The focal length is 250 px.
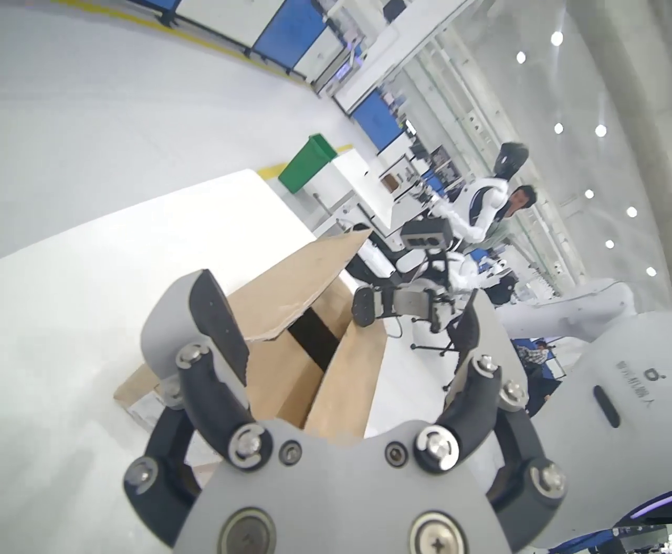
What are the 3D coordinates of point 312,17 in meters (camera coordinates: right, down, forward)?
(-0.429, -3.536, 3.195)

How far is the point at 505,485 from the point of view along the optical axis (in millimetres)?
64

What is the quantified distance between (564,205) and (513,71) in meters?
2.84

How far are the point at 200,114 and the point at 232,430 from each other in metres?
2.42

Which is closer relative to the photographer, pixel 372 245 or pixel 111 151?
pixel 111 151

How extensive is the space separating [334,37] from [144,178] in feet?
14.84

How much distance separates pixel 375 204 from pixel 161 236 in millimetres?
1494

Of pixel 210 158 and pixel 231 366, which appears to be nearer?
pixel 231 366

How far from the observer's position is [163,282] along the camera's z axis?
0.38 meters

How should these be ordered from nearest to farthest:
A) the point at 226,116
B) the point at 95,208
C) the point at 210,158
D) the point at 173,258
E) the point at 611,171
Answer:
the point at 173,258, the point at 95,208, the point at 210,158, the point at 226,116, the point at 611,171

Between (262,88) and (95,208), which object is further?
(262,88)

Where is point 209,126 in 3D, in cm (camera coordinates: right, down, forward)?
(-100.8, -113.6, 183.3)

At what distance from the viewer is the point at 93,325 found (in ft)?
0.94

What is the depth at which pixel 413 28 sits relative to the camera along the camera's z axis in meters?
4.20

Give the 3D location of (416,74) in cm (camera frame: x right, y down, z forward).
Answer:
(150.0, -416.4, 495.4)

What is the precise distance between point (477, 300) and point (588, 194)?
273.97 inches

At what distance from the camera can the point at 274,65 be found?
373.4 cm

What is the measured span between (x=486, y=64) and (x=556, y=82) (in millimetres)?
1279

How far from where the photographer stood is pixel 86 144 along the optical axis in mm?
1038

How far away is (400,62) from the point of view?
461.0 centimetres

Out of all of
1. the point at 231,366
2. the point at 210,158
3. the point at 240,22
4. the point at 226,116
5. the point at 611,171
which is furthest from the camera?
the point at 611,171

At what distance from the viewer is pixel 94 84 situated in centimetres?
121.0

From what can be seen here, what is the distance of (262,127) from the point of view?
98.24 inches
